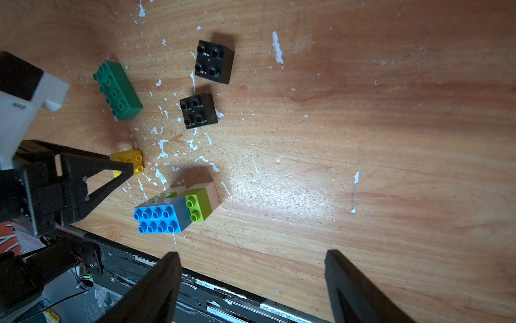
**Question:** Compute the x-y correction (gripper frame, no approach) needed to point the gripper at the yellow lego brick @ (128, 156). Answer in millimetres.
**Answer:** Move the gripper 180 millimetres to the left and 26 millimetres down.

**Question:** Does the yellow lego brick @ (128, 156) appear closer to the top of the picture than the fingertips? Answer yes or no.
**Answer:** Yes.

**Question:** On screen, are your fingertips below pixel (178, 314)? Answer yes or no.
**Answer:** No.

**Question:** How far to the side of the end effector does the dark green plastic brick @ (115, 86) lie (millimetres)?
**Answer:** 181 millimetres to the left, approximately.

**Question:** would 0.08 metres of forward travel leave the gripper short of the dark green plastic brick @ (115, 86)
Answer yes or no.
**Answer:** yes

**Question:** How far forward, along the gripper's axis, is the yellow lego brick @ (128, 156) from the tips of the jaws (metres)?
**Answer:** 0.167 metres more.

